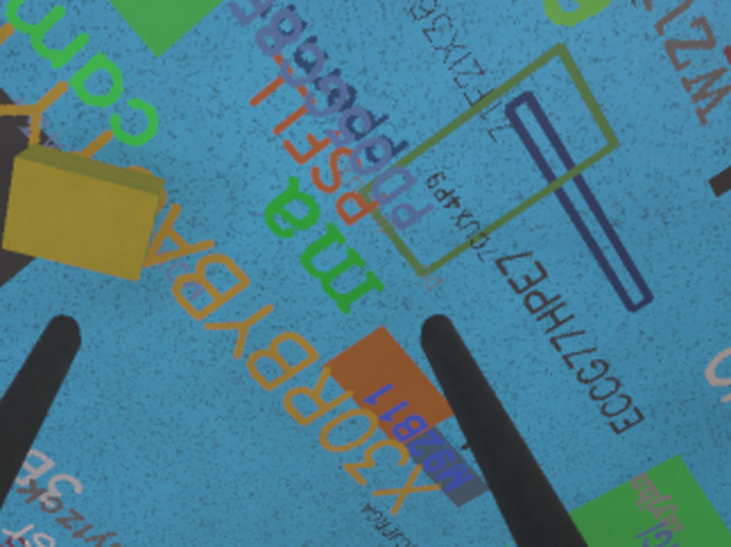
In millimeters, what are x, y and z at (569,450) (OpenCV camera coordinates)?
(70, 63, 227)

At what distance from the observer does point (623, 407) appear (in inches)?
8.73

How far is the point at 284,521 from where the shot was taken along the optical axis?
21.8 cm

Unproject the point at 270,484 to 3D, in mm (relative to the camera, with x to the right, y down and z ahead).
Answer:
(-37, 76, 208)

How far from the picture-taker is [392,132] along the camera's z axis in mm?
158

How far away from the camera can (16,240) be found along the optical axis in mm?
134

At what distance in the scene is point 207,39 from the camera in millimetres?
135

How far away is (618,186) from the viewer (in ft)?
0.591

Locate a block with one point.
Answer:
(82,211)

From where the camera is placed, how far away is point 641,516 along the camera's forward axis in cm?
25.0

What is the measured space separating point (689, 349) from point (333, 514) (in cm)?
13.6

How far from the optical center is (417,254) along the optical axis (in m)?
0.177
